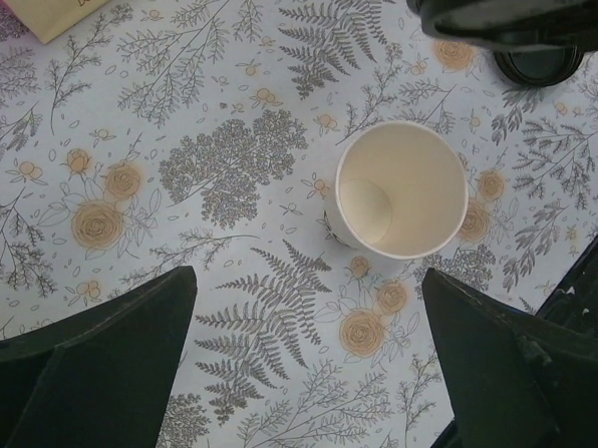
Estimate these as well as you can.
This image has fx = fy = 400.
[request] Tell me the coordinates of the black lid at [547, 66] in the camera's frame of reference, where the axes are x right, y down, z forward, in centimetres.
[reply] (23.4, -16.4, 38.9)
